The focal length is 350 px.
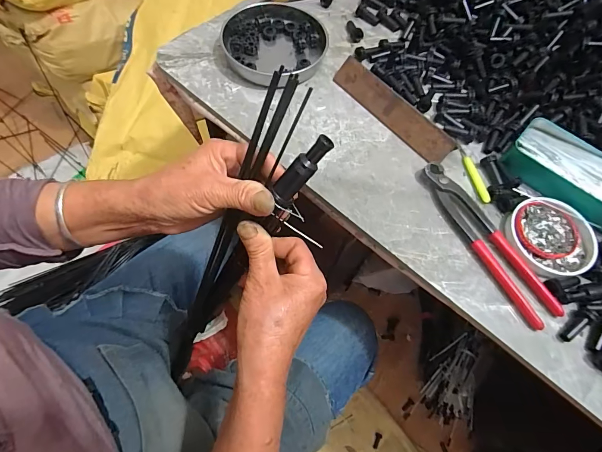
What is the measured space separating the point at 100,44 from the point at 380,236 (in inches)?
41.15

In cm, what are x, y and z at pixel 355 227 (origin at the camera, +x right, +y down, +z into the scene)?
(6.1, 0.1, 38.9)

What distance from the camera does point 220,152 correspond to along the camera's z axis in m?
0.287

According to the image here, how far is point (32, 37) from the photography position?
93.8cm

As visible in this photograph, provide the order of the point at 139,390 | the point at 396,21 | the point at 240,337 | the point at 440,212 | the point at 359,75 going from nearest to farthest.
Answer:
the point at 240,337, the point at 139,390, the point at 440,212, the point at 359,75, the point at 396,21

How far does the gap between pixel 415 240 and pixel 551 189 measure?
0.179m

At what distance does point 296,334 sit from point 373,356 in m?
0.321

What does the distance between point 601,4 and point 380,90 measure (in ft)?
1.194

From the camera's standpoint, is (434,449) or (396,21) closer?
(396,21)

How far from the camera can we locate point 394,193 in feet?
1.318

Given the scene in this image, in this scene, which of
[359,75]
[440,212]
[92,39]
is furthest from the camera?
[92,39]

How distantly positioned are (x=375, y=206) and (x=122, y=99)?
916mm

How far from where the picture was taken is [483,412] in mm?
904

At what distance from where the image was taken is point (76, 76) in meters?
1.042

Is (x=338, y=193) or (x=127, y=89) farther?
(x=127, y=89)

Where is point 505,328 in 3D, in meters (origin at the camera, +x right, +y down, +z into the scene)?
(0.203, 0.102, 0.343)

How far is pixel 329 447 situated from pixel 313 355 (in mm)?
665

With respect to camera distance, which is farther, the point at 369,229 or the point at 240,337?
the point at 369,229

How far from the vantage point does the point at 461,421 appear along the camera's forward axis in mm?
994

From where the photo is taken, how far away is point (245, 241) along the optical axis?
11.12 inches

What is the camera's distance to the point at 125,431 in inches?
12.15

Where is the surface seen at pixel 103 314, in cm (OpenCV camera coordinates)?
(-27.3, 12.2, 47.9)

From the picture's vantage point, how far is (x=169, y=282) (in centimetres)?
55.4
